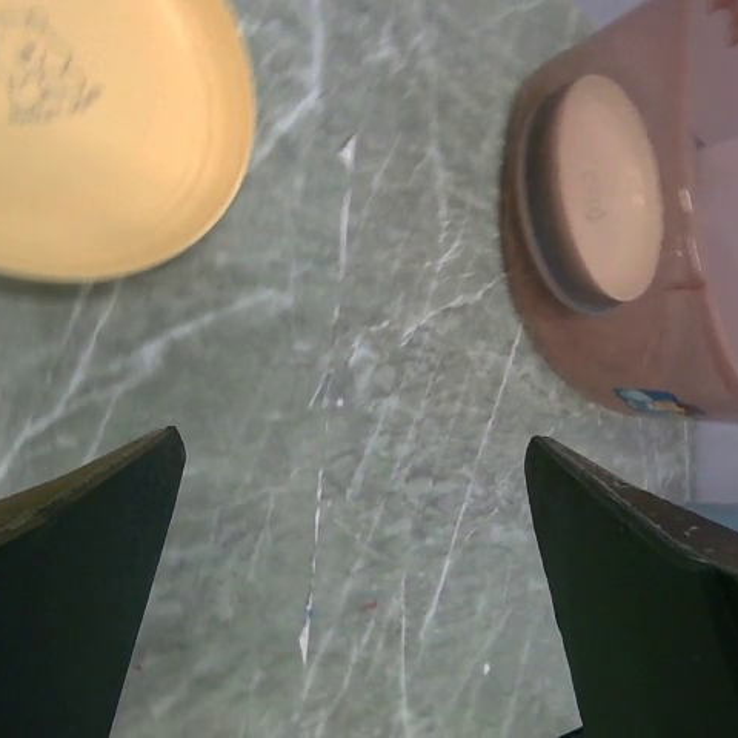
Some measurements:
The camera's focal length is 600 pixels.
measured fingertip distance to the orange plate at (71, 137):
8.7 inches.
